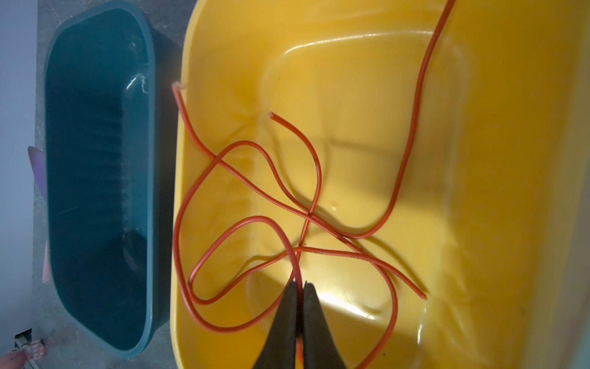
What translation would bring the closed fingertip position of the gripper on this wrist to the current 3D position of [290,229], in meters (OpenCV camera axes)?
(-0.005, -0.012, 0.069)

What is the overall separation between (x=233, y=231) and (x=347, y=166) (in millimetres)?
96

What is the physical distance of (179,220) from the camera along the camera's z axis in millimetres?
123

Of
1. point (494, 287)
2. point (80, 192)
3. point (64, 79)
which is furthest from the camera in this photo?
point (80, 192)

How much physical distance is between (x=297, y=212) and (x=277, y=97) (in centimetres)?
8.4

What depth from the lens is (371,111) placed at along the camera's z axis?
135mm

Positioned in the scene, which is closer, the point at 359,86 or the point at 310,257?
the point at 359,86

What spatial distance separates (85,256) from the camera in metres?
0.221

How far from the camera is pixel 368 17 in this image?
12.1cm

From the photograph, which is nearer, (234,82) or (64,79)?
(234,82)

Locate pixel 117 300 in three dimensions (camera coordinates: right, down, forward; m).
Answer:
(-0.182, 0.115, 0.207)

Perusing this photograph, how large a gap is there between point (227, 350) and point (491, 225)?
17.3cm

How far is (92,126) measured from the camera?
22.1 centimetres

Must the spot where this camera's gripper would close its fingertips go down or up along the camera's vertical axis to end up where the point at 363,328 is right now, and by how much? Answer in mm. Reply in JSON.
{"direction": "down", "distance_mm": 48}

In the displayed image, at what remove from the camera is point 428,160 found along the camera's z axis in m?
0.123

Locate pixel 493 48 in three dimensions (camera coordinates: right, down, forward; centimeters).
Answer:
(8.5, -5.3, 9.0)

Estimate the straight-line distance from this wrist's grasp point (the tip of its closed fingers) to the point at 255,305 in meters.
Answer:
0.102

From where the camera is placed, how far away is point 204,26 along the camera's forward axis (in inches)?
4.50

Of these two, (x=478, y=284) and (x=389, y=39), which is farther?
(x=389, y=39)

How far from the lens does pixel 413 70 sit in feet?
0.407

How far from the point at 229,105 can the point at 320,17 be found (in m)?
0.077

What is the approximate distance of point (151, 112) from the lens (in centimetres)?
13.1

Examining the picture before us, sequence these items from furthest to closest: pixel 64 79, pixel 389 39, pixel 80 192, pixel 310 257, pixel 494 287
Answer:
1. pixel 80 192
2. pixel 64 79
3. pixel 310 257
4. pixel 389 39
5. pixel 494 287

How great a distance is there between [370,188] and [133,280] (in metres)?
0.274

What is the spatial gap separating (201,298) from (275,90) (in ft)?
0.494

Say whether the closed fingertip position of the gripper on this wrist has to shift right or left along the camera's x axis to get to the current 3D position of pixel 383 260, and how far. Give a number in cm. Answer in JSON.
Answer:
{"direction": "right", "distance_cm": 5.7}

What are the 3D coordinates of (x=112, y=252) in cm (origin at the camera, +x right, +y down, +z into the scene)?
(-21.7, 8.2, 24.0)
